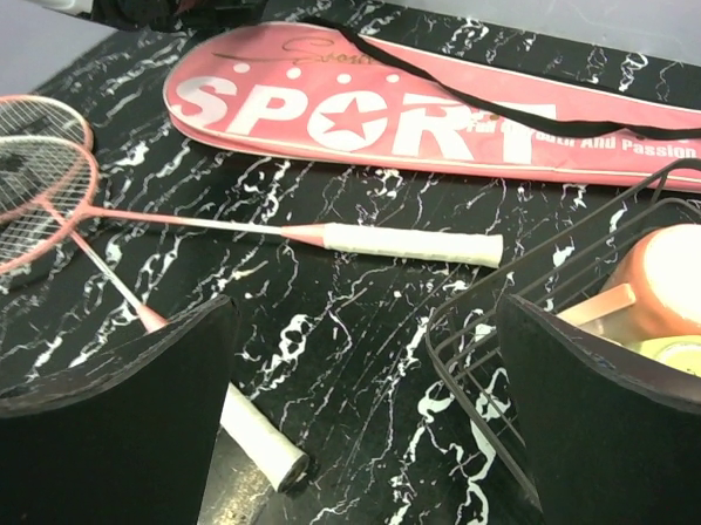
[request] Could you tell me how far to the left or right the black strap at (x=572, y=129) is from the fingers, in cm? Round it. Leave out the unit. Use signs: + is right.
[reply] 22
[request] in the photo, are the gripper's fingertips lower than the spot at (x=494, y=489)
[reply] no
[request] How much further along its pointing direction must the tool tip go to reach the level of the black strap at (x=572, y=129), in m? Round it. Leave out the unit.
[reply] 0.32
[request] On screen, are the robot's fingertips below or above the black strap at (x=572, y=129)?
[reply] below
